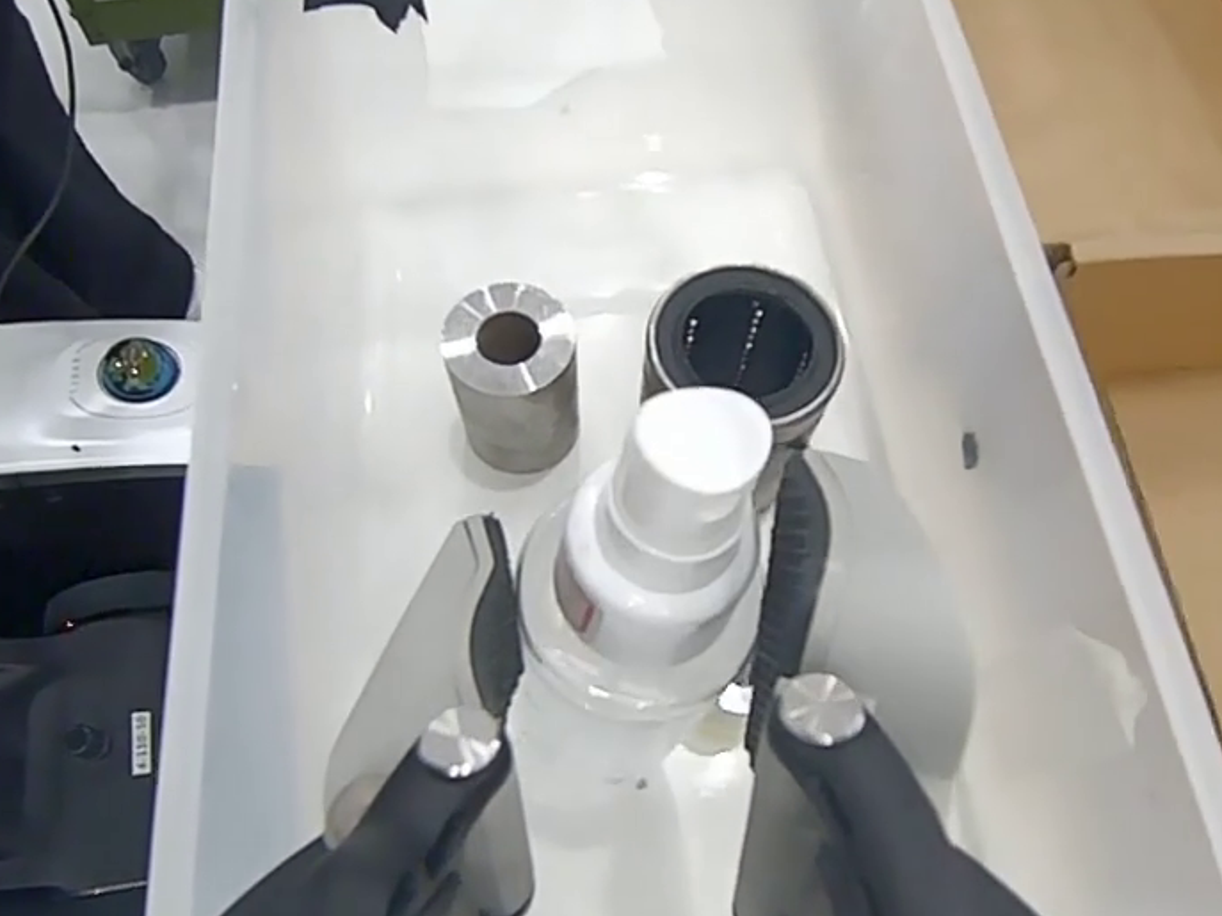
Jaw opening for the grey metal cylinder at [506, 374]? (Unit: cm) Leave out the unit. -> 3.5
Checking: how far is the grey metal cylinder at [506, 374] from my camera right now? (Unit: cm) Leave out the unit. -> 23.6
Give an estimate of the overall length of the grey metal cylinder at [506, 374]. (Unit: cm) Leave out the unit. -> 5.9
